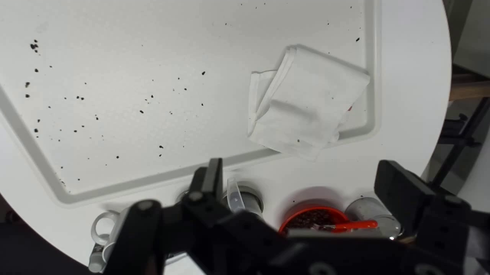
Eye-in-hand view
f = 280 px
Question: For my lab report, what is the width of the towel? Use centimeters.
Answer: 19.0 centimeters

Question: How far is the tray from where the picture was taken? Use centimeters.
Answer: 55.8 centimeters

Question: The towel is how far from the camera? Use centimeters.
Answer: 50.2 centimeters

